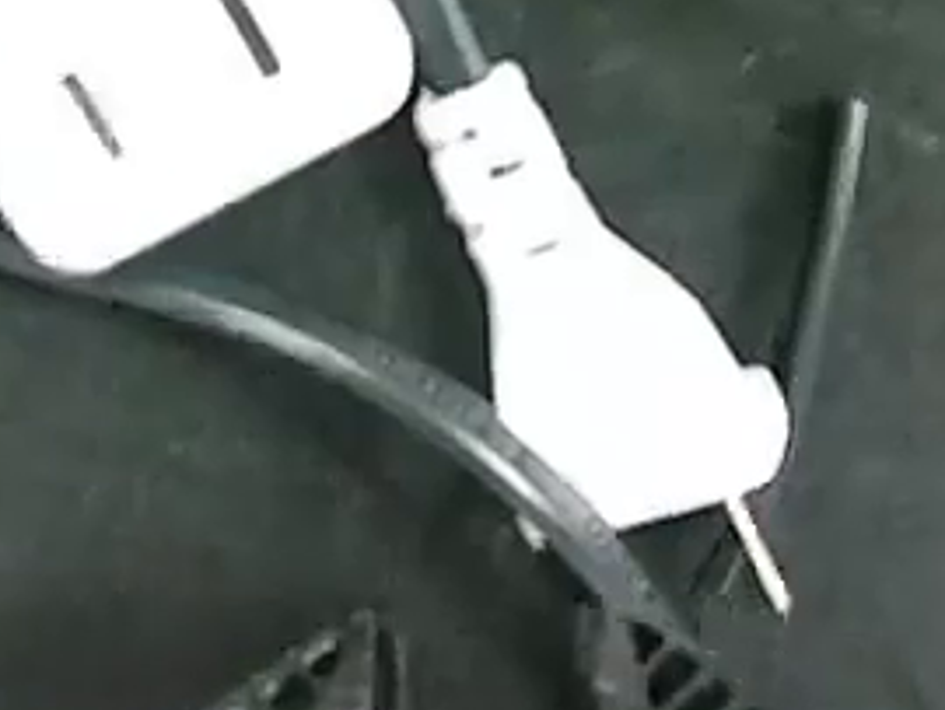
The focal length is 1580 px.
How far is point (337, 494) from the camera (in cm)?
14.7
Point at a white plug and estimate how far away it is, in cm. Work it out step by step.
Location: (617, 379)
Edges: (421, 136), (726, 505)
Apparent span = sqrt((726 - 421)**2 + (505 - 136)**2) = 479 px
True span ~ 4.5 cm
Depth = focal length * true span / apparent span = 1580 * 4.5 / 479 = 14.8 cm
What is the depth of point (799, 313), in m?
0.149
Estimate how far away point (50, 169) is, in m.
0.110
